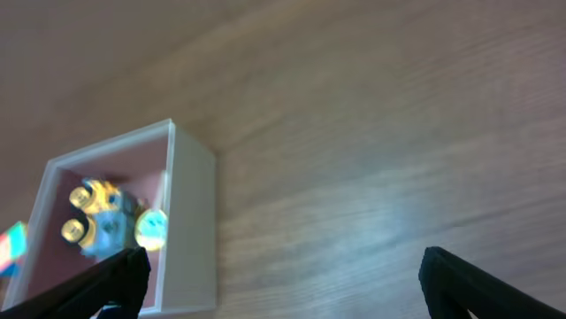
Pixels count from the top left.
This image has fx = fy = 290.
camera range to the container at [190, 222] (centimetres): 30.1
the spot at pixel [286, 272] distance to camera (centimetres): 30.1
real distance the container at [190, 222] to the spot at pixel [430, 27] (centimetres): 38.0
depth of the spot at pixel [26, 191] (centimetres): 52.2
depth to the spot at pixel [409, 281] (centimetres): 26.0
